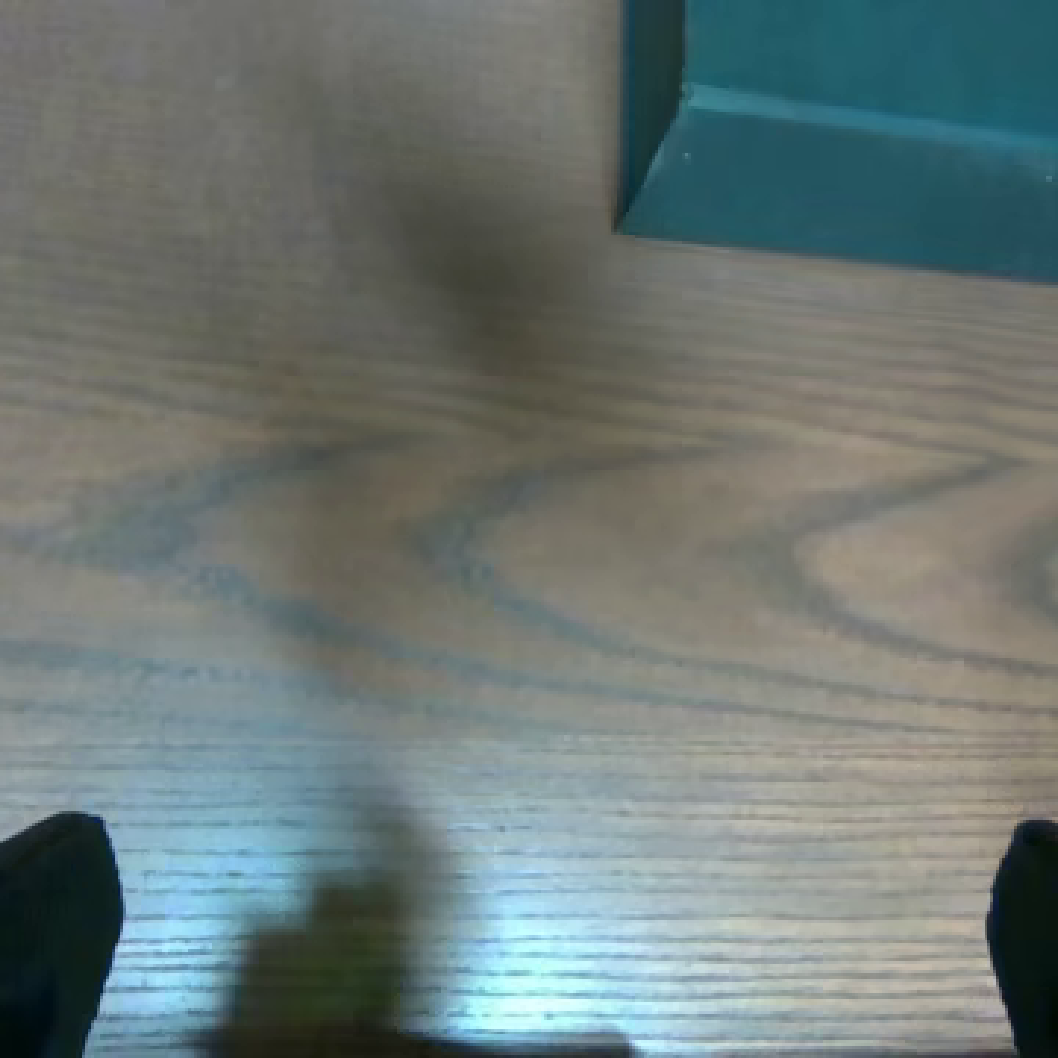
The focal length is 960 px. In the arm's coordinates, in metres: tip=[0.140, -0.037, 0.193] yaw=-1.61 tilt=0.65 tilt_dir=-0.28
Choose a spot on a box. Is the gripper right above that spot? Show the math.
Box: pixel (1047, 142)
Spot straight below the gripper: (424, 751)
Error right in the image: about 0.166 m
Error up in the image: about 0.174 m
Image right, in the arm's axes = (cos(yaw), sin(yaw)) = (cos(-1.61), sin(-1.61)) = (-0.039, -0.999)
Image up, in the arm's axes = (-sin(yaw), cos(yaw)) = (0.999, -0.039)
Move = error right * image right + error up * image up = 0.166 * (-0.039, -0.999) + 0.174 * (0.999, -0.039) = (0.167, -0.173) m
Goal = tip + move = (0.140, -0.037) + (0.167, -0.173) = (0.307, -0.210) m
Length of the move = sqrt(0.167^2 + (-0.173)^2) = 0.240 m
Lined up (within 0.02 m)? 0.240 >= 0.02, so no
